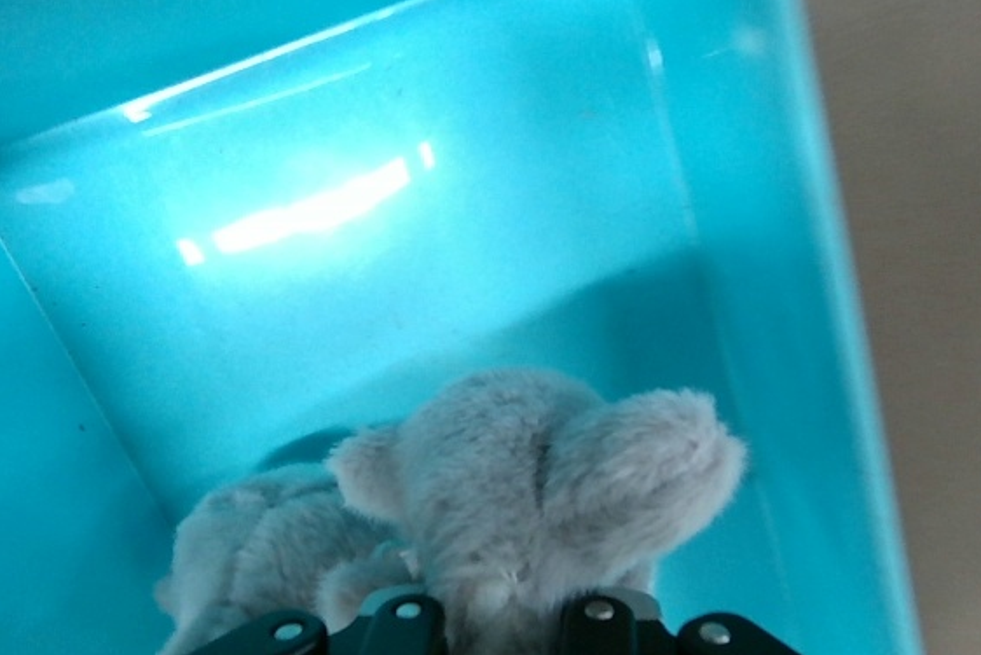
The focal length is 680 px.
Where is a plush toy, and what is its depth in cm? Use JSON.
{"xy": [535, 495], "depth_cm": 13.0}
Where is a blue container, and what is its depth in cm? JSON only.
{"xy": [337, 156], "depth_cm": 21.7}
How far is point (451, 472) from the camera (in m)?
0.134
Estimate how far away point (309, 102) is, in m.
0.212
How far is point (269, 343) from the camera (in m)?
0.236
